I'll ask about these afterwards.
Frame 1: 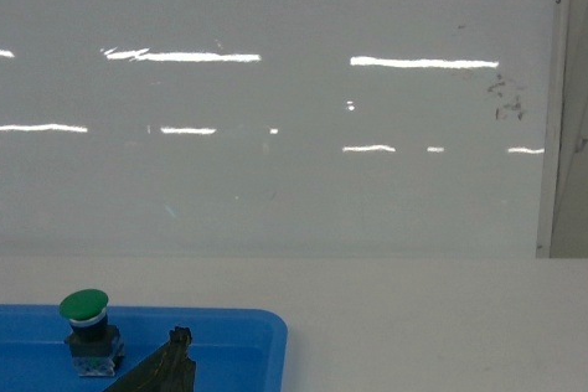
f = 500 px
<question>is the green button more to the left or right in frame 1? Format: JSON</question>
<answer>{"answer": "left"}</answer>
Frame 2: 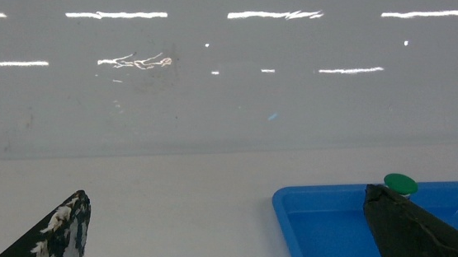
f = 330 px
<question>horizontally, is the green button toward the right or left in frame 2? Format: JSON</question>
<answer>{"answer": "right"}</answer>
